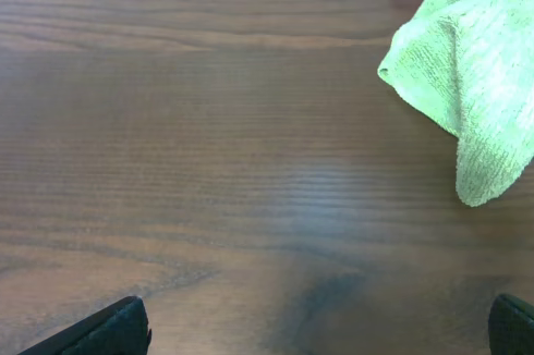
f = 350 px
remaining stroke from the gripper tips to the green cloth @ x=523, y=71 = 13.0cm.
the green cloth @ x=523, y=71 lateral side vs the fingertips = Right.
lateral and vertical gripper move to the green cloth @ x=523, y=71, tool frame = Right by 11.4cm and up by 5.3cm.
